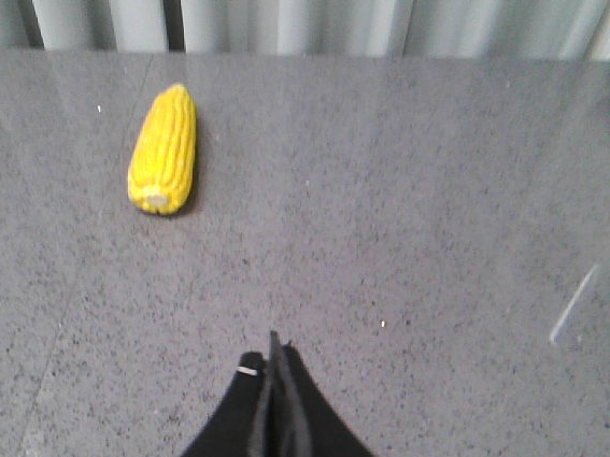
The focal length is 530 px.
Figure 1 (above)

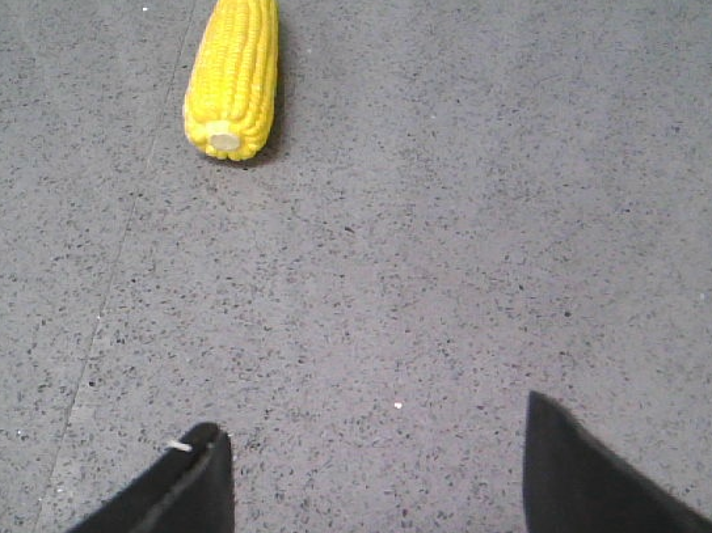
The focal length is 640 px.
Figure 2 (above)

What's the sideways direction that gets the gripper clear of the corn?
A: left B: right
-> B
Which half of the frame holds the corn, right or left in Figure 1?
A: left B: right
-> A
